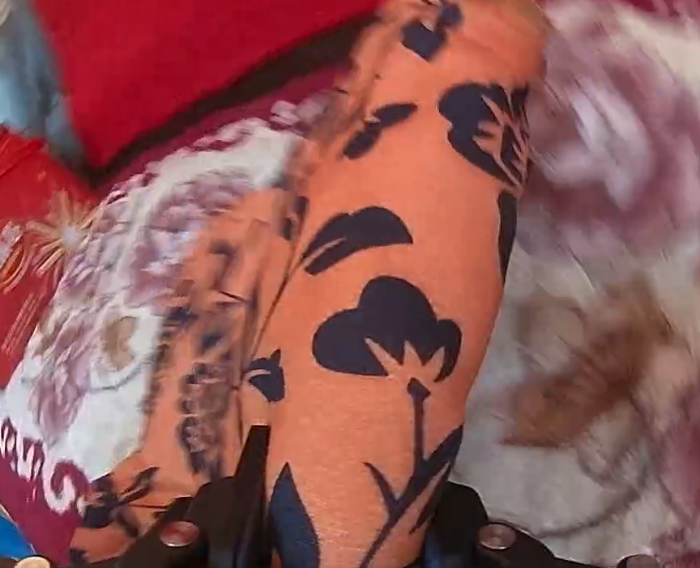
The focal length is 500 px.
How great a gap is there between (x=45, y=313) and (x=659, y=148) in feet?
2.040

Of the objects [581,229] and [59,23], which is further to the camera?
[59,23]

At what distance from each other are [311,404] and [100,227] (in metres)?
0.548

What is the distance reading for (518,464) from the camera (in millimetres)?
160

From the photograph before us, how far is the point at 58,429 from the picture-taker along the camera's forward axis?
371 mm

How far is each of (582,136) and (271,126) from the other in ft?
0.918

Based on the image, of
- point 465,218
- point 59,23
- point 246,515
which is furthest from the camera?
point 59,23

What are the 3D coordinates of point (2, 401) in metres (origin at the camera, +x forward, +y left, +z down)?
(0.495, 0.429, 0.144)

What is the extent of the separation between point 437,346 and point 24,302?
23.19 inches

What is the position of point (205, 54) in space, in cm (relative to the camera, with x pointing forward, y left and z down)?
(45.7, 14.6, -23.7)

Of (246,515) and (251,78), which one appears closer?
(246,515)

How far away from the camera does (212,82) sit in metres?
0.473

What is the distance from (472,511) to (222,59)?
48.0 centimetres

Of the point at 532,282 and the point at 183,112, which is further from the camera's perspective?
the point at 183,112

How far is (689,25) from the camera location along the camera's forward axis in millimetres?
201

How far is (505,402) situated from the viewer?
175 mm

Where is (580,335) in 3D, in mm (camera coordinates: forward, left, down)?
(170, -86, 18)

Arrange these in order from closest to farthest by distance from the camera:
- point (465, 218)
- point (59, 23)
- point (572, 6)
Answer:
point (465, 218) → point (572, 6) → point (59, 23)

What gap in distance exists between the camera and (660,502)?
125 millimetres

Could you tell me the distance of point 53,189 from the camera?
1.776 ft

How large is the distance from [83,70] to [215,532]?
674 mm

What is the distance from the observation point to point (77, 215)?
0.566 meters

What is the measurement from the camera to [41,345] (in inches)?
19.12
